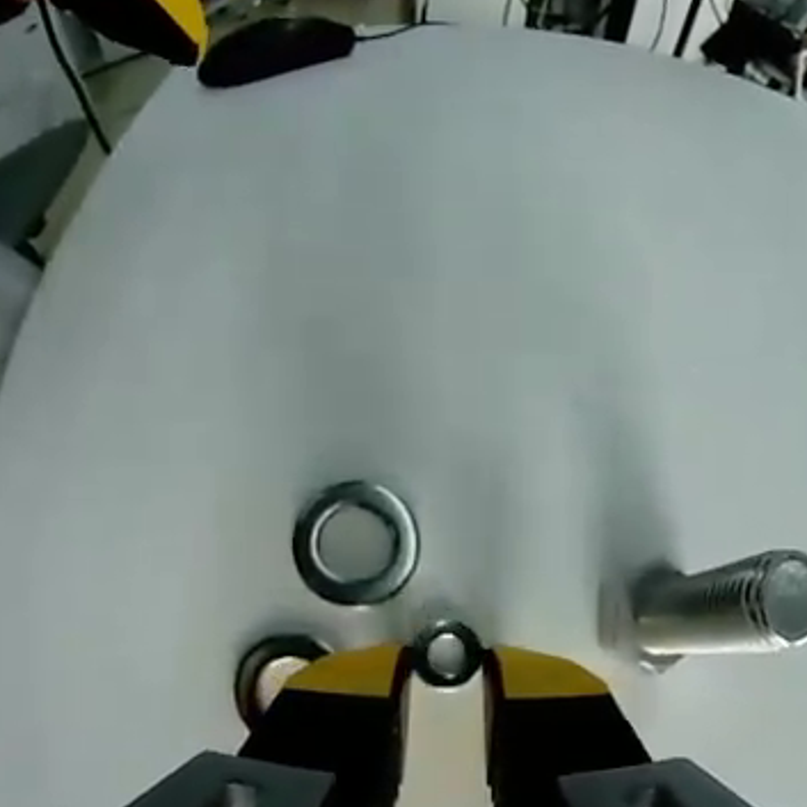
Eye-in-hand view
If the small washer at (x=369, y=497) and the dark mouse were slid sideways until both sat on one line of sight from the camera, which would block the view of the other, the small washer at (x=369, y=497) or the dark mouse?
the small washer
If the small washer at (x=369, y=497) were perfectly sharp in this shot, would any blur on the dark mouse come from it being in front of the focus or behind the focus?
behind the focus
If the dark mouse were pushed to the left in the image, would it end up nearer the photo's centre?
no
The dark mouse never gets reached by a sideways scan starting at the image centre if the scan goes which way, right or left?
right
